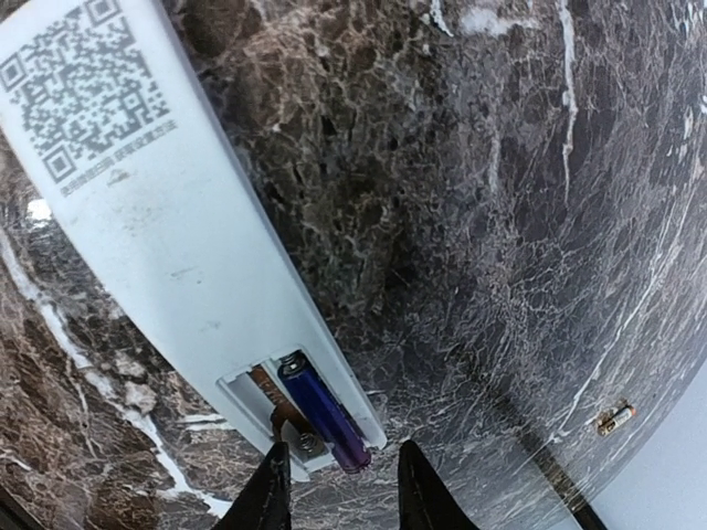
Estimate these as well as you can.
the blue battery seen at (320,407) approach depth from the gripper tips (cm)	0.9
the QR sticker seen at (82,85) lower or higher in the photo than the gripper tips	higher
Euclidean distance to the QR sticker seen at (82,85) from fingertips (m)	0.103
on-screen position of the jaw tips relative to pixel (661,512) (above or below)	above
